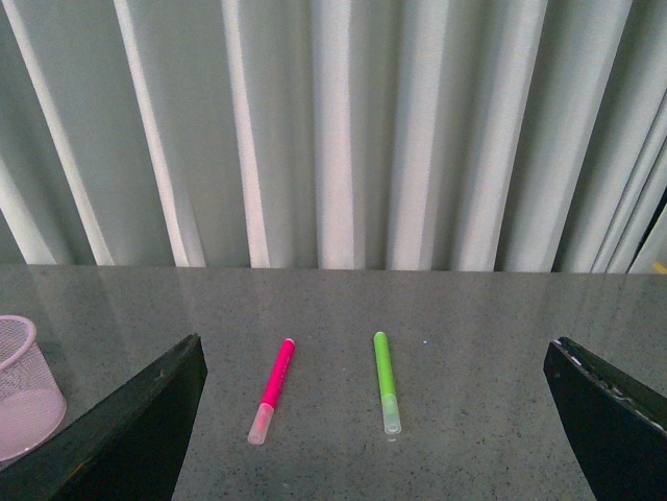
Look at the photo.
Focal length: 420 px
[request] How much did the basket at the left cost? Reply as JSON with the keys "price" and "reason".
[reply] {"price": null, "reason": "The photo doesn't show what the basket cost, so I can't tell."}
[request] Depth estimate for the pink pen near (275, 381), please.
[reply] approx. 43.8 cm
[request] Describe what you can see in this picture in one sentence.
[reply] Two capped pens, one pink and one green, lie on a dark grey speckled surface in front of a pale curtain, with a pink mesh basket partly in view at the left and black gripper fingers at the lower edges.
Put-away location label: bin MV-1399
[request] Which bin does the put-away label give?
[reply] The label gives bin MV-1399.
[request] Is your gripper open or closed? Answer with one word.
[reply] Open
[request] Is pixel (212, 74) farther from the camera than pixel (240, 199), or is it the other way around?
[reply] pixel (240, 199)
